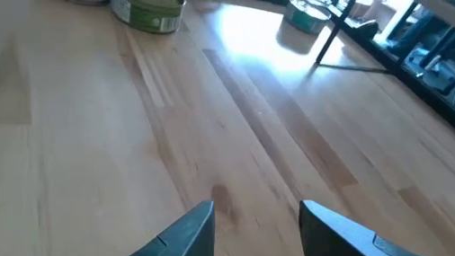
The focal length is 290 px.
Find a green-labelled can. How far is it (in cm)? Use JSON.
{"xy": [151, 16], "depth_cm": 33.4}
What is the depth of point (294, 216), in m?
0.23
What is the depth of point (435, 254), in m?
0.26
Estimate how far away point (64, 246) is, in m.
0.16
